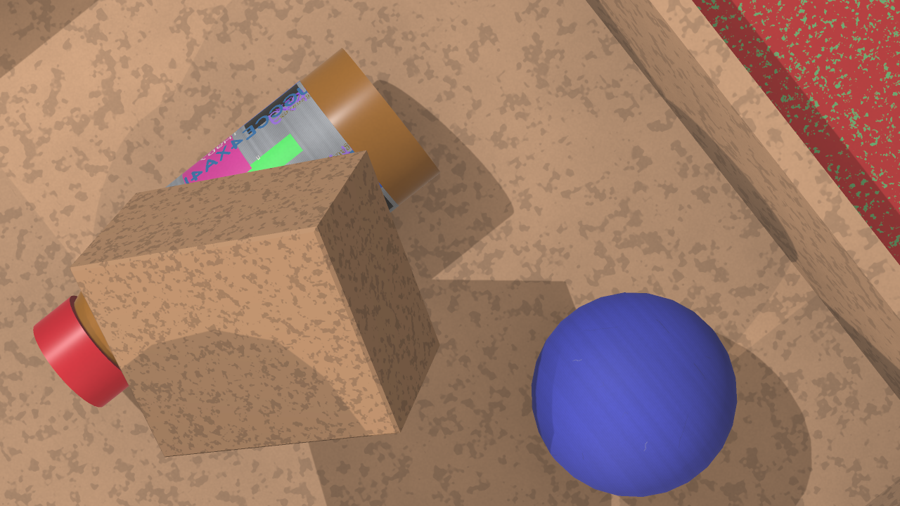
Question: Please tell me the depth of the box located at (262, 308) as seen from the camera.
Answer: It's 12.9 inches away.

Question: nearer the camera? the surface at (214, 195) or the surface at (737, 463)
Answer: The surface at (214, 195), I think.

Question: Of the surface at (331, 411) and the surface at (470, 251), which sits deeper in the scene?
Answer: Looks like the surface at (470, 251).

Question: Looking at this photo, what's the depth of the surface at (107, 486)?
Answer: It's roughly 16.7 inches from the lens.

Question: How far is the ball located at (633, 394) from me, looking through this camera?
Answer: It's roughly 14.5 inches from the lens.

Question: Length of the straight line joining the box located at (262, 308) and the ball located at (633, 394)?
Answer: That's roughly 4.0 inches.

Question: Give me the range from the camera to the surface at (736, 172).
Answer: It's about 15.8 inches away.

